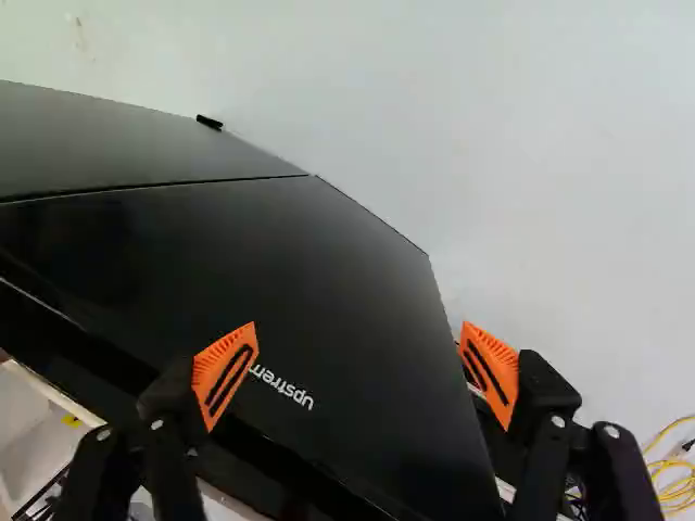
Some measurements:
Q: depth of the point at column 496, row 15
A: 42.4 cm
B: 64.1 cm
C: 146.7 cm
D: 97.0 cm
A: B
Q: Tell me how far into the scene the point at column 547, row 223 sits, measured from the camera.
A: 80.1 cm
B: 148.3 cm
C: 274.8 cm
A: A
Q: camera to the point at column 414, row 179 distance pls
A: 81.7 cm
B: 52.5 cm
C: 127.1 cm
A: A
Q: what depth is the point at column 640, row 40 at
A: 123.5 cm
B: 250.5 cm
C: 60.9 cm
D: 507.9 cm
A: C
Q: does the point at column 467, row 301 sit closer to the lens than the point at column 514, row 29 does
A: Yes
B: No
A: B
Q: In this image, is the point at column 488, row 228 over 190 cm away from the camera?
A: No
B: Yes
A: A
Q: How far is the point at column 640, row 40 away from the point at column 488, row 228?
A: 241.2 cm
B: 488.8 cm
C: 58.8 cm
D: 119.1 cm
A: C
